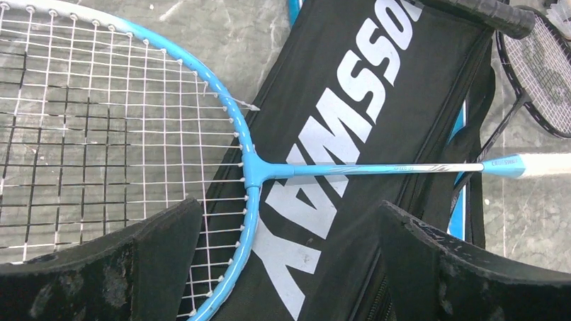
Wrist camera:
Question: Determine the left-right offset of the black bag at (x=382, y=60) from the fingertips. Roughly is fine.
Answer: right by 8 centimeters

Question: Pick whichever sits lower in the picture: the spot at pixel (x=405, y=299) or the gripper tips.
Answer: the spot at pixel (x=405, y=299)

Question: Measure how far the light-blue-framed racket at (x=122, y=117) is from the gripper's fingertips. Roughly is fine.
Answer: 12 centimeters

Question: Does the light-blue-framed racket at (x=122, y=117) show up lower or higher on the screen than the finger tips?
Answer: higher

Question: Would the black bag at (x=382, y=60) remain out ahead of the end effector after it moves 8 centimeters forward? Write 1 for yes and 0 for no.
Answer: 1

